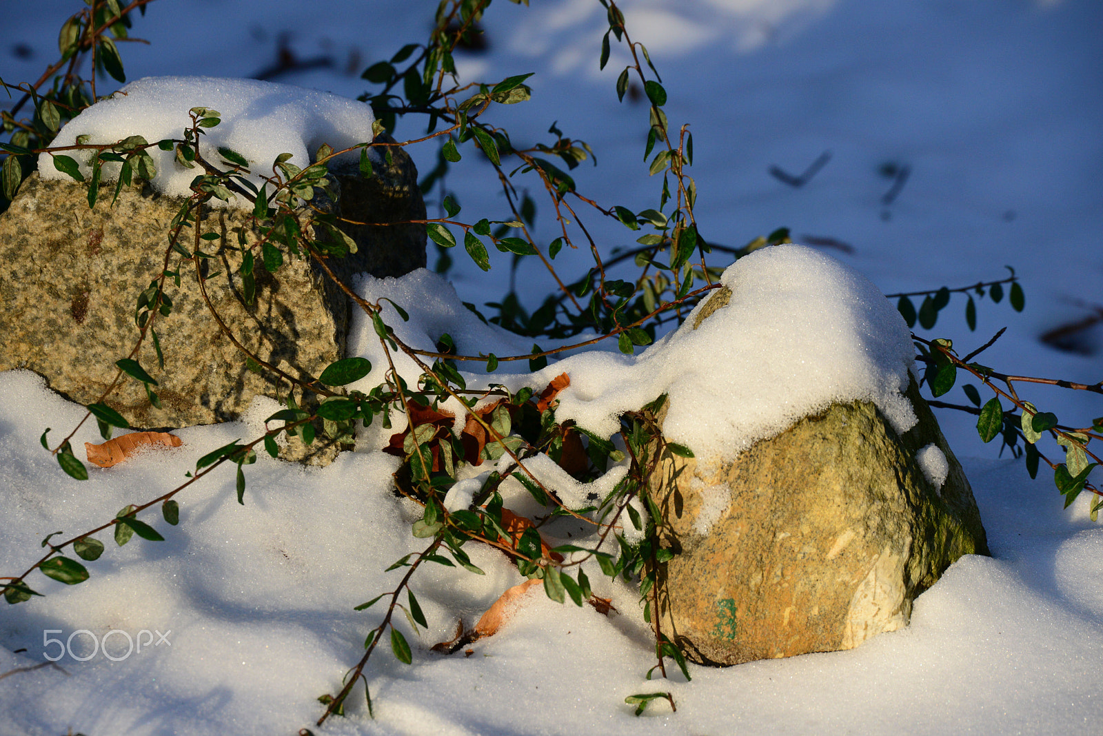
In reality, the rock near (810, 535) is 18.5 centimetres wide.
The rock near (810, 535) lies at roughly 48.0 centimetres from the camera.
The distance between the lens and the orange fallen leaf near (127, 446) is 54.9 centimetres.
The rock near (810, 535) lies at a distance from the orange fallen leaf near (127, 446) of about 36.9 centimetres.
